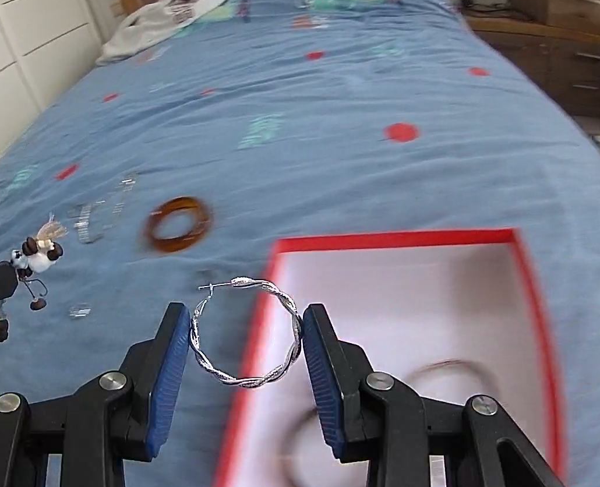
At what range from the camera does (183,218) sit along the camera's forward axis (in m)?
0.390

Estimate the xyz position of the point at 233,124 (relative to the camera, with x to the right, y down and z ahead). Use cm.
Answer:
(-10.2, -18.7, 53.7)

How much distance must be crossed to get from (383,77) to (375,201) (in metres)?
0.349

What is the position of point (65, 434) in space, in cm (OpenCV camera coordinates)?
(-4.4, 3.9, 5.2)

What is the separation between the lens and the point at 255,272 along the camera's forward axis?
12.63 inches

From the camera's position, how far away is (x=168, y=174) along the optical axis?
460 millimetres

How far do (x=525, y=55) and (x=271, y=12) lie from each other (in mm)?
1091

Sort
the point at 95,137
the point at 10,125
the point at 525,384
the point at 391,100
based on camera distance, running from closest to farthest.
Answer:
1. the point at 525,384
2. the point at 391,100
3. the point at 95,137
4. the point at 10,125

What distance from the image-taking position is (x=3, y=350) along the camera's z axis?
0.292 meters

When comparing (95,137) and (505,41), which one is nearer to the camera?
(95,137)

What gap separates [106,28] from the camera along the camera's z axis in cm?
159.9

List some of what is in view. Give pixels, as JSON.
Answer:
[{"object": "twisted silver hoop", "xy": [246, 336]}]

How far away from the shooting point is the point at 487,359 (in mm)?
231

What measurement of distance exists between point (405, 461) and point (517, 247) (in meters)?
0.252

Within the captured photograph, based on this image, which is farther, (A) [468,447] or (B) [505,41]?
(B) [505,41]

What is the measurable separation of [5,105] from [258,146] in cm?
136.4

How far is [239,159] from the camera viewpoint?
1.510ft

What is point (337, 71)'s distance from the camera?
0.637 metres
